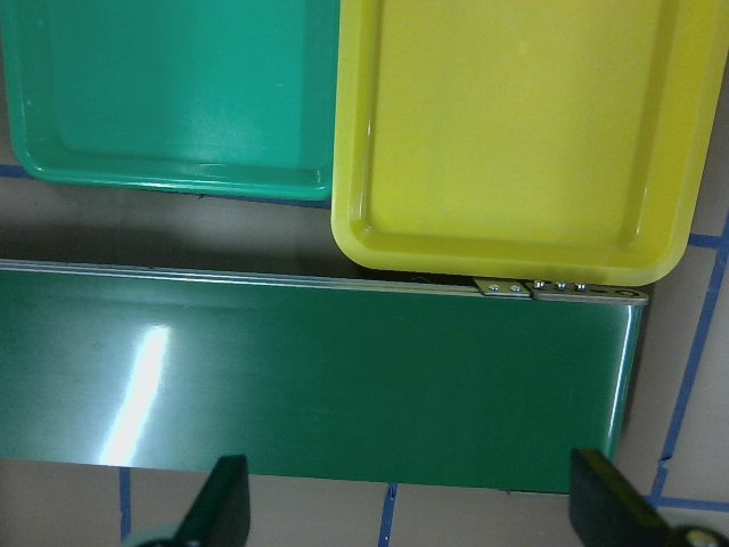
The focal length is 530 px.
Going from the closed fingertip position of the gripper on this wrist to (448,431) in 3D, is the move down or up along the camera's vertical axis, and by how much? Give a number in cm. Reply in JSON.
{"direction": "down", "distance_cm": 5.9}

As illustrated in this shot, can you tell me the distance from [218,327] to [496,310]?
195 millimetres

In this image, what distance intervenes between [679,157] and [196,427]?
1.326 feet

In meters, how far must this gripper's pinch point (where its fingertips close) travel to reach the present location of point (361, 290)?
0.21

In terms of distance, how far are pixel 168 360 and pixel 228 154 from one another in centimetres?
16.1

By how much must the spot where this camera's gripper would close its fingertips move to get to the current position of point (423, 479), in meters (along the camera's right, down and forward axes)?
(0.028, 0.098, 0.237)

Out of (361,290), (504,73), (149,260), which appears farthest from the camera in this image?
(149,260)

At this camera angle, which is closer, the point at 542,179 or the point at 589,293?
the point at 589,293

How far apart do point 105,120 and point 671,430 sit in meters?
0.54

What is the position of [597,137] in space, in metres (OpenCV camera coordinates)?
(0.171, -0.101, 0.398)

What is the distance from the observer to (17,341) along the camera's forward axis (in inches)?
14.73

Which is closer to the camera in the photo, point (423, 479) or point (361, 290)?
point (361, 290)

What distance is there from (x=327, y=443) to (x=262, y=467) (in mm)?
54

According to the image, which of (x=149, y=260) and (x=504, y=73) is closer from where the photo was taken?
(x=504, y=73)

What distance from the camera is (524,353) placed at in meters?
0.37

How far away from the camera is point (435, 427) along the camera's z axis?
38.7 centimetres

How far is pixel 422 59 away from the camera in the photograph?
0.39 metres

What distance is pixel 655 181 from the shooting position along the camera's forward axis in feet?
1.31

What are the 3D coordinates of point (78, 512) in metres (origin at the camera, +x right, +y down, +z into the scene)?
(-0.276, 0.228, 0.493)

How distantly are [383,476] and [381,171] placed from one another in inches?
9.16

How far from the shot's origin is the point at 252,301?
366 millimetres

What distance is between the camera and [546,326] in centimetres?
36.7

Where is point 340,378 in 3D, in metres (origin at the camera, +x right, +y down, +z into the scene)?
(-0.022, 0.078, 0.379)

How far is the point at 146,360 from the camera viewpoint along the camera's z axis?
1.240 feet

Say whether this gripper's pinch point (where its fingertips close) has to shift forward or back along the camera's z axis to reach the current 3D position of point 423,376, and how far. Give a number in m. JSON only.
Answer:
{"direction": "forward", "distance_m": 0.218}

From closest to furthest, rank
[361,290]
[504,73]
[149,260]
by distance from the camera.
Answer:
[361,290] → [504,73] → [149,260]

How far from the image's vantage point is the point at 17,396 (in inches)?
15.15
